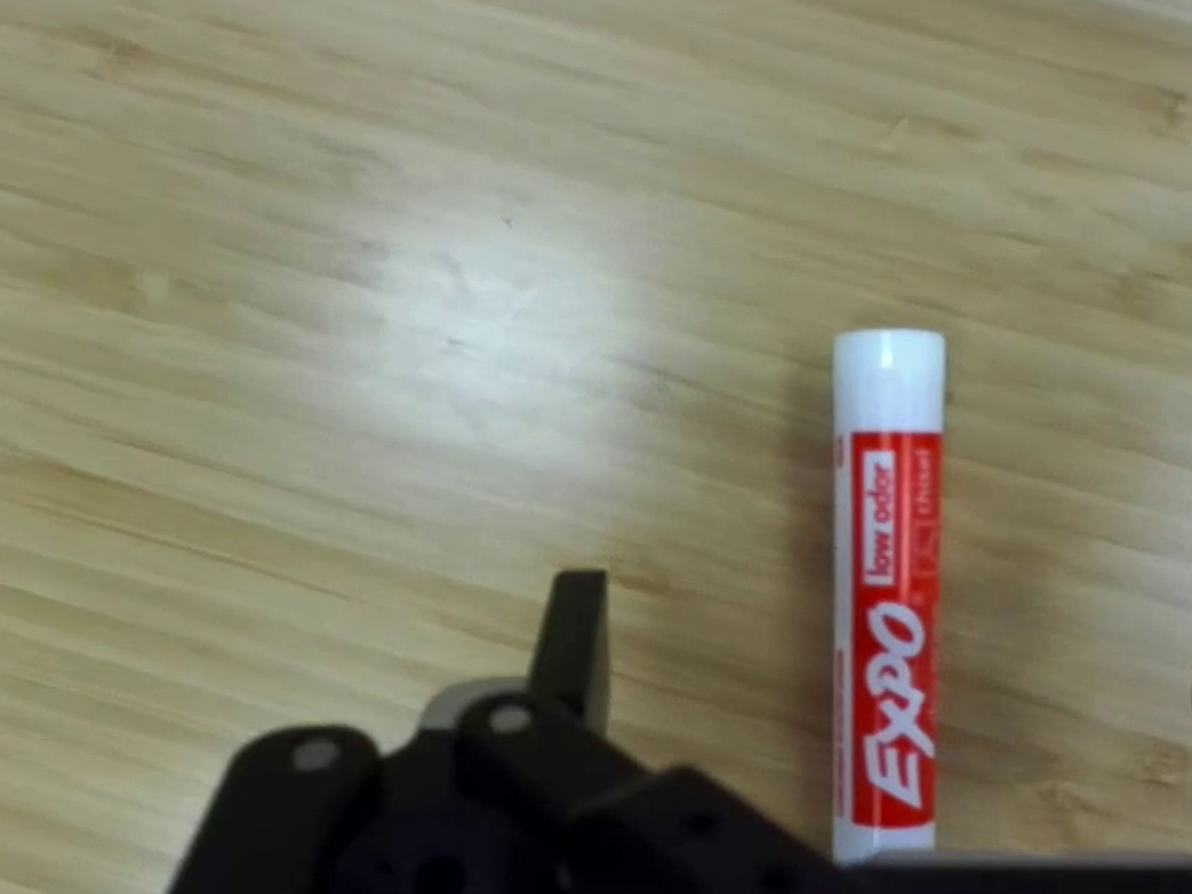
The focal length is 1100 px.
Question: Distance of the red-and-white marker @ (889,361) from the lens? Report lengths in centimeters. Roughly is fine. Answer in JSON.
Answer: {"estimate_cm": 17}

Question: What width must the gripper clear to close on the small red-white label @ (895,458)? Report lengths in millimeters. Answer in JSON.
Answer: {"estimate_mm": 14}

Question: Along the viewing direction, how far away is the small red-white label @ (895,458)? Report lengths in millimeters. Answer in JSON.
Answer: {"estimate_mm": 173}

